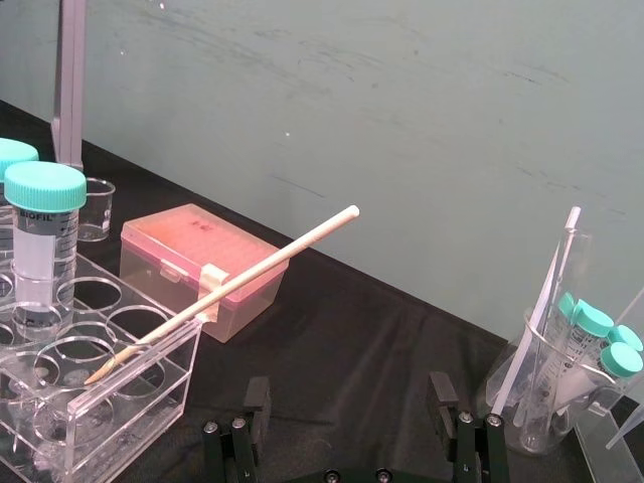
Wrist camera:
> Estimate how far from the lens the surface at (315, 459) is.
Roughly 9.9in.
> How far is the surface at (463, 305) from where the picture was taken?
Roughly 29.5in.
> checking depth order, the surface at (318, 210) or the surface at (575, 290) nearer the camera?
The surface at (575, 290).
